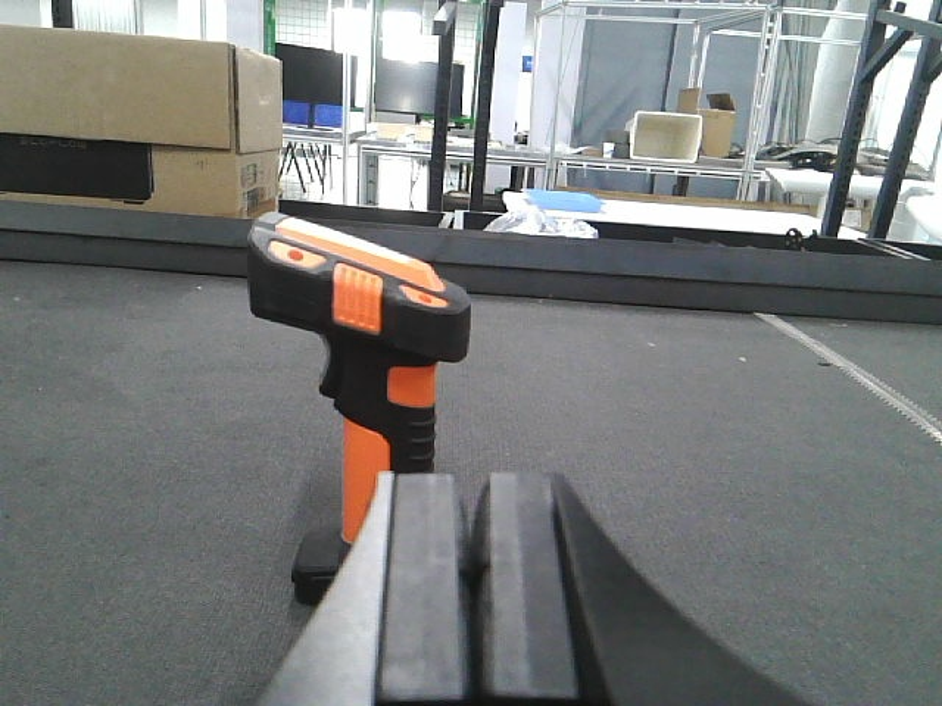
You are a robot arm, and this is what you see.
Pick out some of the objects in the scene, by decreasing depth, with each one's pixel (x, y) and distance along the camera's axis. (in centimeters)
cardboard box: [134, 122]; 93.8 cm
orange black handheld scanner: [386, 318]; 30.8 cm

